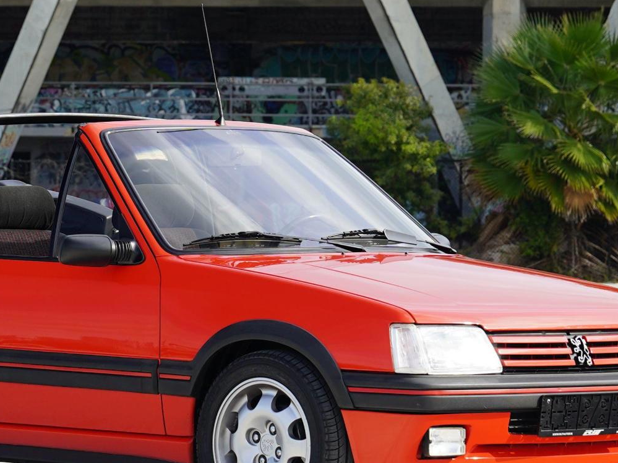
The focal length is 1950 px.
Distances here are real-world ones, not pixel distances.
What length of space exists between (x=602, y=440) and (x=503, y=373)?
0.61 meters

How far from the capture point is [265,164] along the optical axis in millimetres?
8574

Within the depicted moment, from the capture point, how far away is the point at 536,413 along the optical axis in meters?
7.37

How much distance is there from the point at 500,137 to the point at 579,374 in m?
22.9

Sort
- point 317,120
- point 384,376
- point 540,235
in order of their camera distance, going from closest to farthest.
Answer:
1. point 384,376
2. point 540,235
3. point 317,120

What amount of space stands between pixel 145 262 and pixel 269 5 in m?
37.5

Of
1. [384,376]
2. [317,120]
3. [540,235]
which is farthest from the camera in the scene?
[317,120]

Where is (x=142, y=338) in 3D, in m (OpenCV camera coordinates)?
(-0.66, 0.42, 7.72)

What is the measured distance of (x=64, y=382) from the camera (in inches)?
313

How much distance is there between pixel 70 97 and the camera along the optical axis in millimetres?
46271

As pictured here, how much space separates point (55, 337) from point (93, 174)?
82cm

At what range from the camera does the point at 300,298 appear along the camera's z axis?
7352 mm

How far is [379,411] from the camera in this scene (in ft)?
23.4

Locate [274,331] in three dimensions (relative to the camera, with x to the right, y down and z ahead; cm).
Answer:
(-13, 37, 733)

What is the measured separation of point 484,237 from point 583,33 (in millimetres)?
3907

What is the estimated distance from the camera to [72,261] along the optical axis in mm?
7779

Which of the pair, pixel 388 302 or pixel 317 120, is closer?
pixel 388 302

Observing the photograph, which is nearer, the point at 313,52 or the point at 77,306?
the point at 77,306

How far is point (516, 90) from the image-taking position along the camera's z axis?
3000 centimetres

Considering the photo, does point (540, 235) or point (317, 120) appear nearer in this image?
point (540, 235)

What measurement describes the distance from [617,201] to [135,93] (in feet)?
62.5

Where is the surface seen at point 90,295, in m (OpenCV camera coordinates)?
(-0.89, 0.26, 7.93)

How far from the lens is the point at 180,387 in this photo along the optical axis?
299 inches
